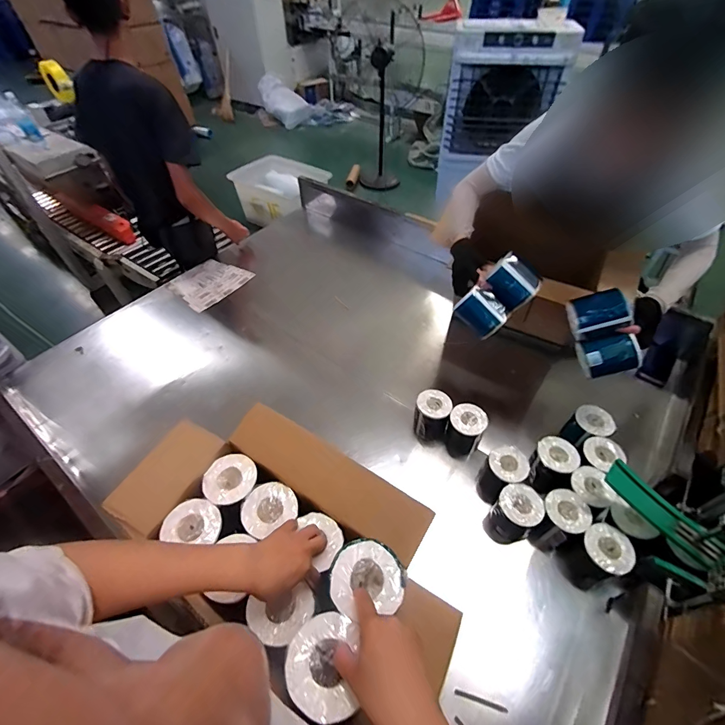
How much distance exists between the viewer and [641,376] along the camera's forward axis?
1121 mm

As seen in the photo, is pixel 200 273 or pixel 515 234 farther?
pixel 200 273

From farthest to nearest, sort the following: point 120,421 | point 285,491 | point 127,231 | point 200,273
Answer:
point 127,231
point 200,273
point 120,421
point 285,491

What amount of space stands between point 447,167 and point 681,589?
2.45 metres

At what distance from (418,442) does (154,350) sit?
37.82 inches

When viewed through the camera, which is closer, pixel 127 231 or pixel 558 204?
pixel 558 204

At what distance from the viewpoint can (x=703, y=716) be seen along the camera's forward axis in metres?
0.50

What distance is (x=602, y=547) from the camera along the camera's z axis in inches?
29.81

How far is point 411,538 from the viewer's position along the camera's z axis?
22.52 inches

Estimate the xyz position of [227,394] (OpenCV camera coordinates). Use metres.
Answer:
(-0.459, 0.110, 1.258)

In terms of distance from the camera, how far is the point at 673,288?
83.3 centimetres

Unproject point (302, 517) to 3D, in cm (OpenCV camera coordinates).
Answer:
(-10.1, 26.1, 62.4)

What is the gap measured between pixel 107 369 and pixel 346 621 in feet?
3.78

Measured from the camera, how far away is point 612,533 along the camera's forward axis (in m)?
0.77

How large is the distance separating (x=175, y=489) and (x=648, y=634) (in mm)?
884

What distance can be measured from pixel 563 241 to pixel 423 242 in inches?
25.12

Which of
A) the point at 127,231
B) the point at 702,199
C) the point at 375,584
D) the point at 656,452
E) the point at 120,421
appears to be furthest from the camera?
the point at 127,231

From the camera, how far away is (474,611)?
86.2cm

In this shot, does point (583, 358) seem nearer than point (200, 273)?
Yes

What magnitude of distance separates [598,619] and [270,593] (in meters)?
0.73

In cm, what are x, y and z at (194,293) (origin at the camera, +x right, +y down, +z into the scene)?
(-67.6, -27.6, 149.2)

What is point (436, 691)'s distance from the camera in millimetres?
494

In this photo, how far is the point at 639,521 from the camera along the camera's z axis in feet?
2.55
